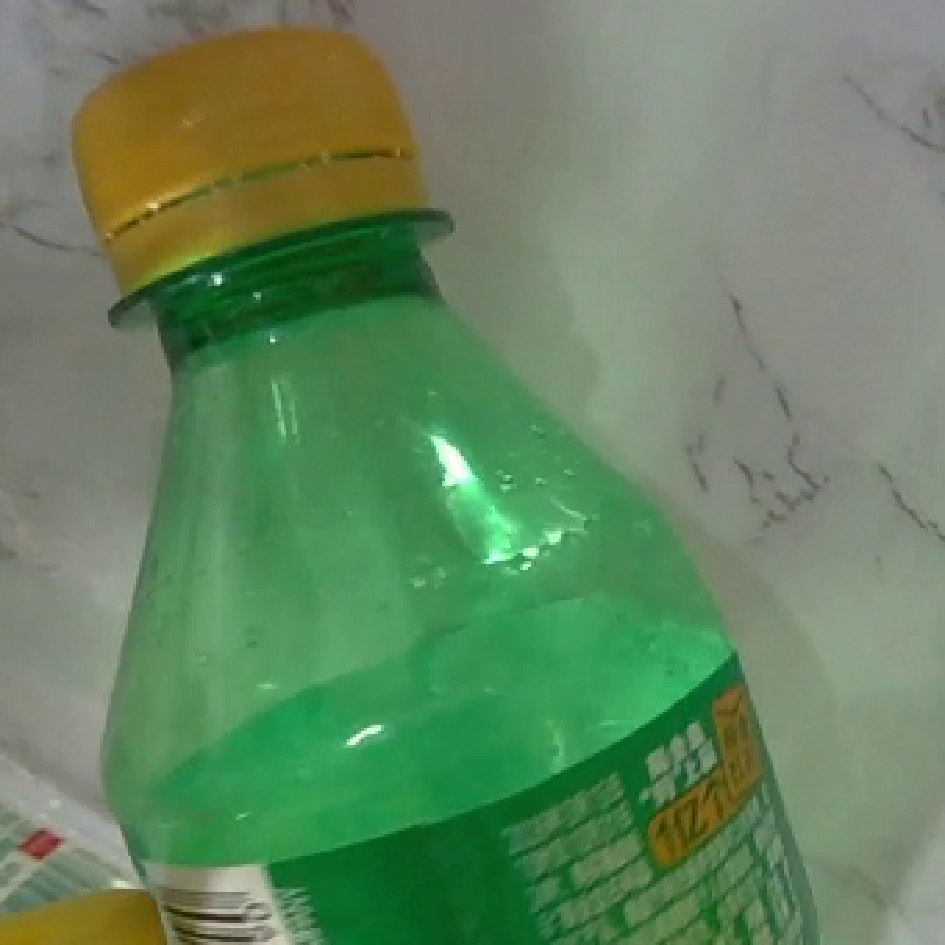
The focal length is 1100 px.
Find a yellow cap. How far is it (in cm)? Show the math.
Location: (240, 148)
Edges: (223, 38), (274, 240)
Span in the image = √((274 − 223)² + (240 − 38)²) = 208 px
True span ≈ 1.9 cm
Depth = focal length × true span / span in the image = 1100 × 1.9 / 208 = 10.0 cm
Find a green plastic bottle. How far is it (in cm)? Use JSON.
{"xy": [462, 774], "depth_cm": 8.3}
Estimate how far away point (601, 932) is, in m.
0.086
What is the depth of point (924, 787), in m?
0.142
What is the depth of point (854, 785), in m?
0.142
